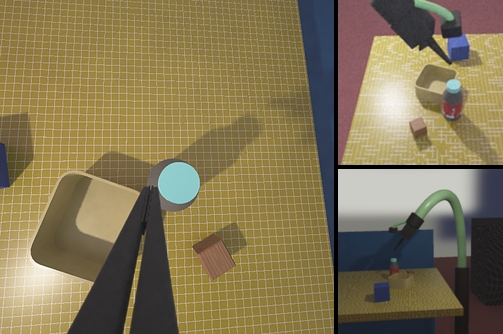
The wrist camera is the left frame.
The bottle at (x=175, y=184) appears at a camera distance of 13.3 cm.
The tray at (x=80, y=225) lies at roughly 22.6 cm from the camera.
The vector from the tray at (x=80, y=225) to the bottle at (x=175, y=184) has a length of 15.8 cm.
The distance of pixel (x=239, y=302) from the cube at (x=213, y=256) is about 8.5 cm.
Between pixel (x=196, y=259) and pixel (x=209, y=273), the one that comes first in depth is pixel (x=209, y=273).
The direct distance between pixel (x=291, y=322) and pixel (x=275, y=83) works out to 32.8 cm.
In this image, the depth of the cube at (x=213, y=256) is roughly 20.7 cm.
